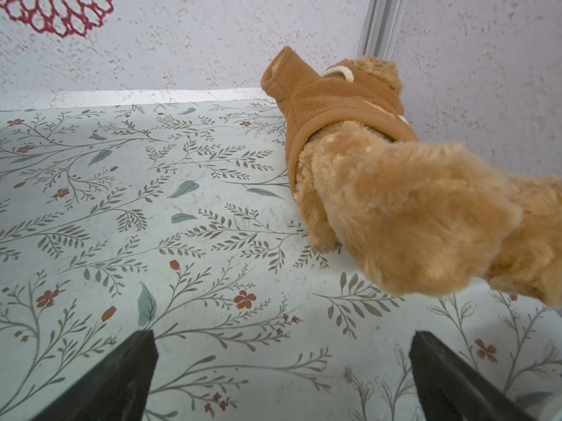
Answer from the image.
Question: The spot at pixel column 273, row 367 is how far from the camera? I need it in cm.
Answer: 17.1 centimeters

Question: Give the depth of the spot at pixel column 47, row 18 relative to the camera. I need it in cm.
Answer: 34.6 centimeters

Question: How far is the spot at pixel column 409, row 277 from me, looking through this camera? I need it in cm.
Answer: 10.6 centimeters

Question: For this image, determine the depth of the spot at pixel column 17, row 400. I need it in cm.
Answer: 15.5 centimeters

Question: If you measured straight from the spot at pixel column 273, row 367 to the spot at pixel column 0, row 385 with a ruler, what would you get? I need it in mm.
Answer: 156 millimeters

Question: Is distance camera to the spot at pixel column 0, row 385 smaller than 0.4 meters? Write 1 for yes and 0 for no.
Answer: 1

